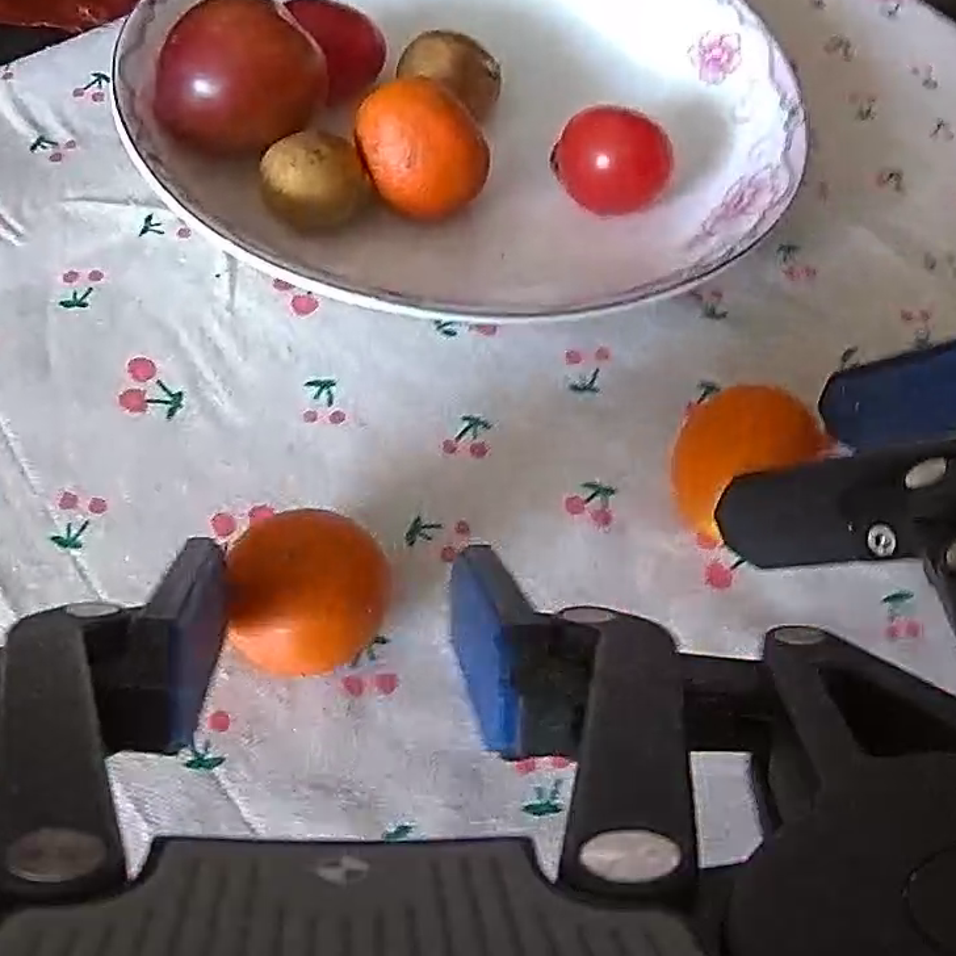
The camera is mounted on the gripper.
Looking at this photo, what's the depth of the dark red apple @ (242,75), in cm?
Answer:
Maybe 22.1 cm.
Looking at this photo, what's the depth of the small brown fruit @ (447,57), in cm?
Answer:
Maybe 25.0 cm.
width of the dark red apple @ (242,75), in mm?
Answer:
It's about 39 mm across.
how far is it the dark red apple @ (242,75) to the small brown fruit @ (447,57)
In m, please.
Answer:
approx 0.060 m
